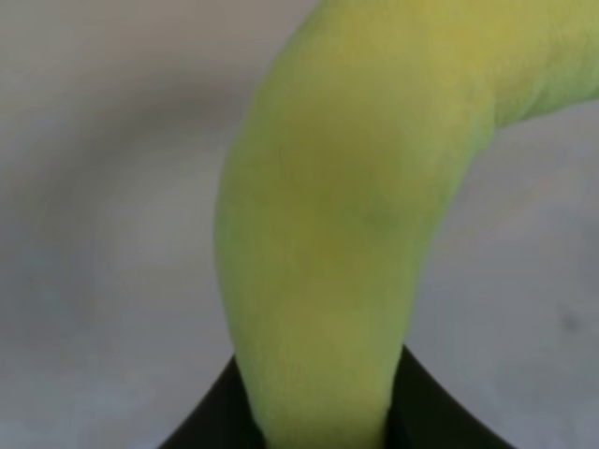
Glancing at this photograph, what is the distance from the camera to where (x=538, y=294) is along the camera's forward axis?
0.998 ft

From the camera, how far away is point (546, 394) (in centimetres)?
30.7

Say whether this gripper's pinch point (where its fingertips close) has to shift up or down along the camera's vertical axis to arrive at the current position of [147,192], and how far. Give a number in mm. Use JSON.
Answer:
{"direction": "up", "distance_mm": 46}

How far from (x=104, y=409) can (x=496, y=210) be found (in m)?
0.24

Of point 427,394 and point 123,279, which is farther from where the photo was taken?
point 123,279

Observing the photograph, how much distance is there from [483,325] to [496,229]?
5.2 cm

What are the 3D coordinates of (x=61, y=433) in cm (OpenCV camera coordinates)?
(-13.7, 11.8, 32.8)

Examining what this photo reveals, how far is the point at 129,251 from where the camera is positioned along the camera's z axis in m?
0.32

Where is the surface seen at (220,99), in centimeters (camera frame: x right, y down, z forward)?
(-4.5, -6.9, 31.1)

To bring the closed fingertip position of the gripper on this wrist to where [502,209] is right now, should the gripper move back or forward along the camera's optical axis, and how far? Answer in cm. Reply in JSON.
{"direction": "forward", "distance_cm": 18.3}

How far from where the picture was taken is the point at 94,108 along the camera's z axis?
0.32 meters

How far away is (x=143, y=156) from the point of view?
31.6 cm

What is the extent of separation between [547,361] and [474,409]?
0.25 m

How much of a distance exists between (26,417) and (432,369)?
30.8 cm

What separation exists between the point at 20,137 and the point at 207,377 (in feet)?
0.91

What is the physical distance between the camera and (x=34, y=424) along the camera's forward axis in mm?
328

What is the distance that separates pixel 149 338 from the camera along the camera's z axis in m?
0.32

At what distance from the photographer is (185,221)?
0.32 meters

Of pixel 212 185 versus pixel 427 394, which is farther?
pixel 212 185

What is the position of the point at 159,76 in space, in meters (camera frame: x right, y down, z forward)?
(-0.078, -0.081, 0.313)

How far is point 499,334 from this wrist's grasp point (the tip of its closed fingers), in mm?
215

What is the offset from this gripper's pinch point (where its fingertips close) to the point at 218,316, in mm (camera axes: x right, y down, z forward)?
(-50, 23, 198)

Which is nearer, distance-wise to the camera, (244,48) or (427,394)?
(427,394)

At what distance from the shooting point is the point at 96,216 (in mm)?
319

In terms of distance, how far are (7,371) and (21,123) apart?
5.53 inches
